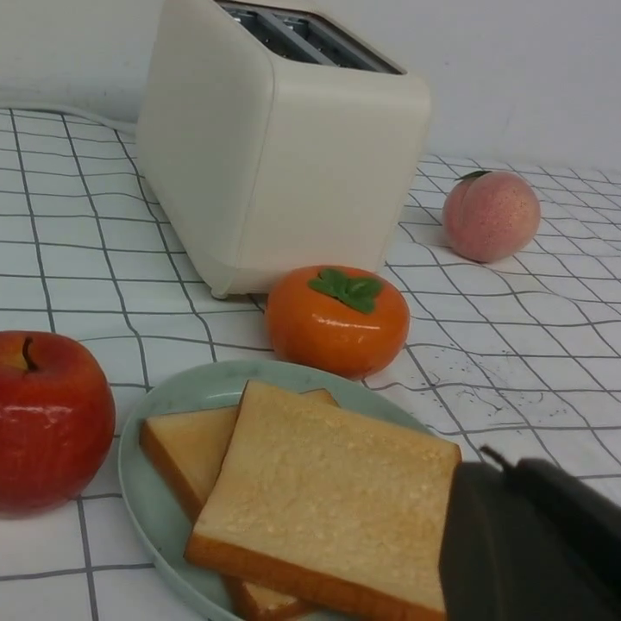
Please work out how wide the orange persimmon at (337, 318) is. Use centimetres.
8.7 centimetres
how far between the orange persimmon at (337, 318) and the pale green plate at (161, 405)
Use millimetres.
117 millimetres
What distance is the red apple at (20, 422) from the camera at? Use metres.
0.305 metres
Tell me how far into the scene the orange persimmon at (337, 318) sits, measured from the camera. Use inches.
17.8 inches
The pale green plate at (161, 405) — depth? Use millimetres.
411 millimetres
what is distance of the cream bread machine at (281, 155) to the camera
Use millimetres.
449 millimetres
